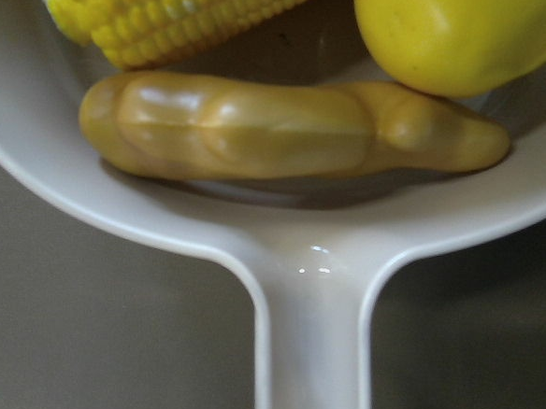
Operator: Am I right that the spot at pixel (6, 267) is closer to the camera than the spot at pixel (526, 71), or not?
[A] Yes [B] No
Robot: [B]
Operator: Does the spot at pixel (153, 299) or the spot at pixel (54, 1) sit farther from the camera?
[A] the spot at pixel (54, 1) [B] the spot at pixel (153, 299)
Robot: [B]
Operator: Estimate how far from the lens the spot at pixel (411, 224) is.
[A] 0.125 m [B] 0.026 m [C] 0.057 m
Robot: [A]
Operator: Please compute the straight-line distance between the spot at pixel (526, 71) and the spot at pixel (98, 208).
[A] 0.128 m [B] 0.067 m
Robot: [A]
Operator: If I'm looking through this camera, how far away is the spot at pixel (28, 166)?
[A] 0.119 m [B] 0.628 m [C] 0.207 m [D] 0.360 m
Robot: [A]
Operator: Kindly provide the distance between the spot at pixel (6, 267) and the spot at pixel (153, 299).
[A] 0.044 m [B] 0.066 m
Robot: [B]
Operator: In this picture, how far from the camera is the spot at pixel (98, 208)?
[A] 0.118 m [B] 0.058 m
Robot: [A]
Operator: Please determine how far apart the spot at pixel (411, 224) and the spot at pixel (54, 1) are.
[A] 0.259 m [B] 0.124 m [C] 0.179 m [D] 0.085 m
Robot: [B]
